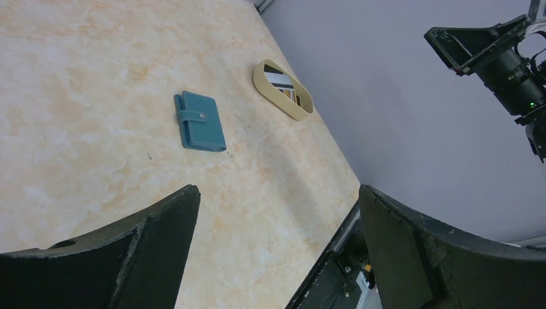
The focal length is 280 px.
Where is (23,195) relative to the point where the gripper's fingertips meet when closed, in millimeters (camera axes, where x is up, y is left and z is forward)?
(-22, 255, 127)

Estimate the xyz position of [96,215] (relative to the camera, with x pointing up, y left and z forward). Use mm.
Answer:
(-69, 207, 314)

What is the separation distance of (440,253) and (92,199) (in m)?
0.36

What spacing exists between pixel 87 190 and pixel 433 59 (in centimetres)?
84.1

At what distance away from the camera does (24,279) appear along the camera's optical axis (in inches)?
1.94

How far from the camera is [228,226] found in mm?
441

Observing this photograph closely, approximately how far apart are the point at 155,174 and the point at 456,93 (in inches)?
30.61

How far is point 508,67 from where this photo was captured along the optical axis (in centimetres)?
43.2

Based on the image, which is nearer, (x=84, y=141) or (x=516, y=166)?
(x=84, y=141)

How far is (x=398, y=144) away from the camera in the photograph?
2.840 ft

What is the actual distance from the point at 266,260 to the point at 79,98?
0.36m

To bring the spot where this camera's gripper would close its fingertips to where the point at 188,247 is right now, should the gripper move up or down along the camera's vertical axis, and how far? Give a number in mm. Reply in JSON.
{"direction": "down", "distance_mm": 25}

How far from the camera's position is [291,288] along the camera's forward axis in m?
0.48

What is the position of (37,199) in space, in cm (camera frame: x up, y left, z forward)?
(-4.6, 24.7, 28.2)

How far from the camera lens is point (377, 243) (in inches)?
4.69

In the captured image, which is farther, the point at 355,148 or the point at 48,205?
the point at 355,148

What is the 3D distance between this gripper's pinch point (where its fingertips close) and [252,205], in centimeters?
36.0

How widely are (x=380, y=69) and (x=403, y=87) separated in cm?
8.6

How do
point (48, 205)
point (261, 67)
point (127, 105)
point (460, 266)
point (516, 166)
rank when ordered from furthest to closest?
point (516, 166) > point (261, 67) > point (127, 105) > point (48, 205) > point (460, 266)

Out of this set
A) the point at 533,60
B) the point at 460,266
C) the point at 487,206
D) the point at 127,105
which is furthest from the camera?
the point at 487,206

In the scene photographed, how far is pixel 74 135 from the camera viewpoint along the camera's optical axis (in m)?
0.33

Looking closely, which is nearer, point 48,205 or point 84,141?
point 48,205

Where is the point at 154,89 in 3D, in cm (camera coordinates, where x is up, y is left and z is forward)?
(10.7, 20.3, 45.4)

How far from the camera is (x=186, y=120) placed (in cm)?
45.5

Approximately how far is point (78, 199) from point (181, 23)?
0.43 metres

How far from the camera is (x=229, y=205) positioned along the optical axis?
0.46m

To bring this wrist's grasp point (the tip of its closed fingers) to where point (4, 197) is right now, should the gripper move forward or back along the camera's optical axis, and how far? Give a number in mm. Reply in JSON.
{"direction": "forward", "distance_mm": 116}
